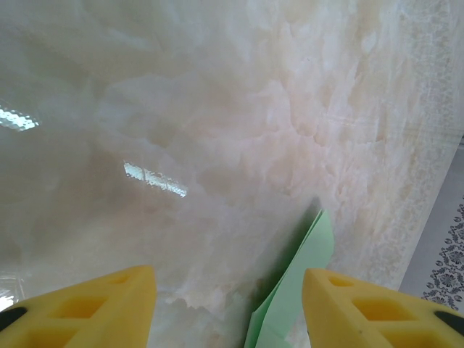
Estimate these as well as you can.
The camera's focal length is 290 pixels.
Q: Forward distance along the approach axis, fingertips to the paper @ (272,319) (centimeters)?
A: 9.1 centimeters
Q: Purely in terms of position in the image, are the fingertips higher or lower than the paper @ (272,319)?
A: higher
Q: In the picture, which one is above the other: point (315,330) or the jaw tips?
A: the jaw tips
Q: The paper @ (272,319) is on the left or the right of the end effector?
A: right
